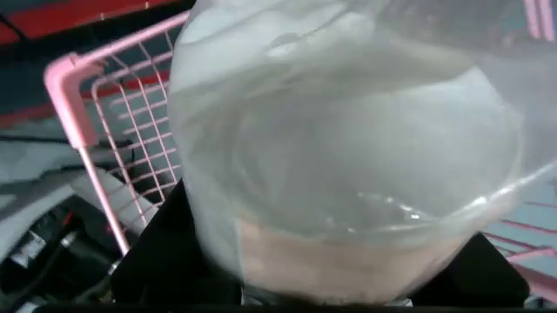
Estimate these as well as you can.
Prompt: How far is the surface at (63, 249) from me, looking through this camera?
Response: Roughly 75.7 cm

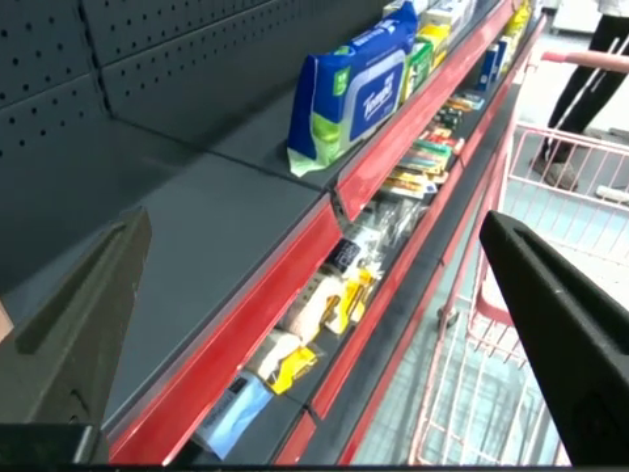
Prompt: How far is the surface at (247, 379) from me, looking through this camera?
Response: Roughly 67.4 cm

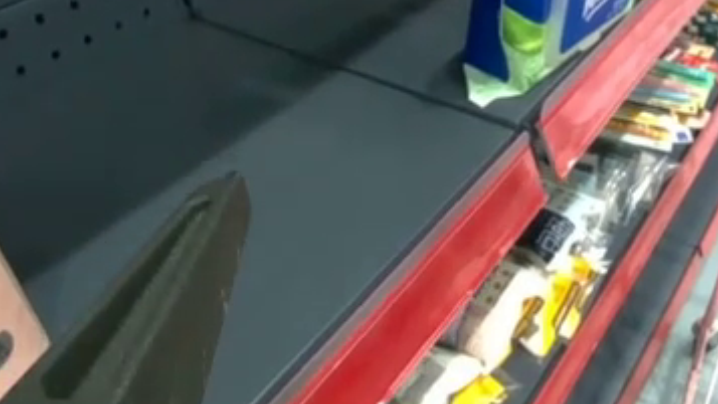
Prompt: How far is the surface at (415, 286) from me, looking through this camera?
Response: Roughly 31.9 cm

